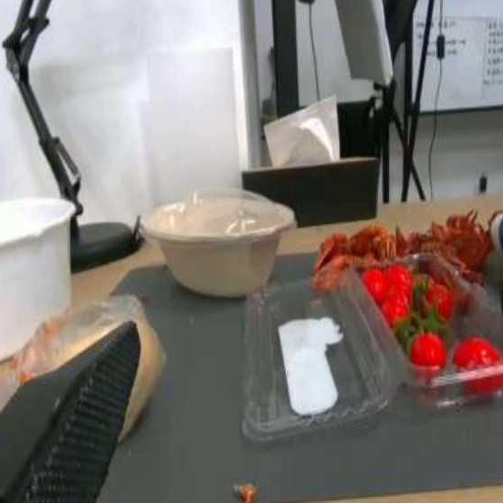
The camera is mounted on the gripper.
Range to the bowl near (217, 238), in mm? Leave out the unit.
446

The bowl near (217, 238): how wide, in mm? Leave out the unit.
126

